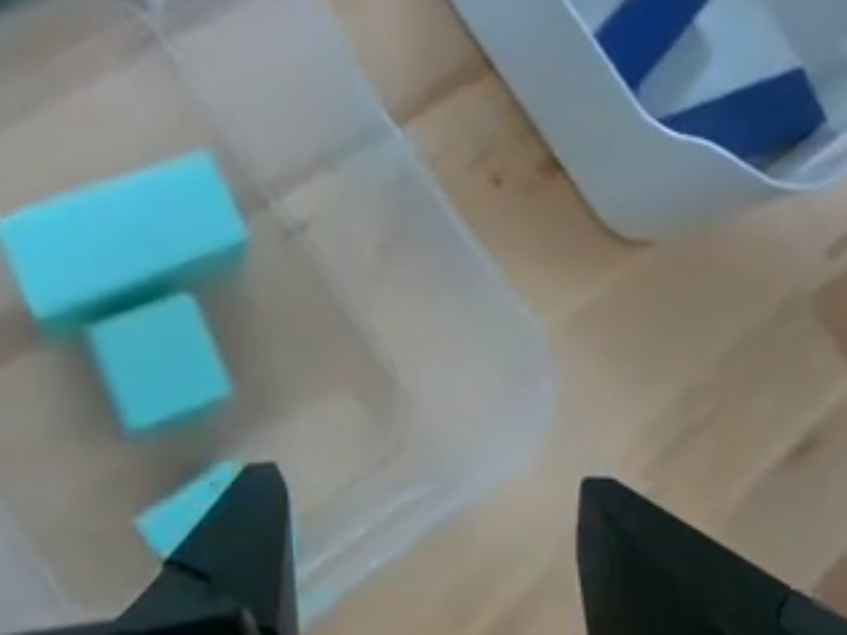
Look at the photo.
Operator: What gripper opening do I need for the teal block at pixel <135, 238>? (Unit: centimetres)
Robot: 3.3 centimetres
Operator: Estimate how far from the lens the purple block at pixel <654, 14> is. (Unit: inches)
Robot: 12.5 inches
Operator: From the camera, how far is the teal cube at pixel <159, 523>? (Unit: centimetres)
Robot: 22.4 centimetres
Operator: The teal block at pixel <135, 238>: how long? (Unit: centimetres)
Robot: 5.9 centimetres
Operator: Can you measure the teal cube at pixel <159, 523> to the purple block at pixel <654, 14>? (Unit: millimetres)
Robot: 246 millimetres
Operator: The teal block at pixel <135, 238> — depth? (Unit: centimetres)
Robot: 23.3 centimetres
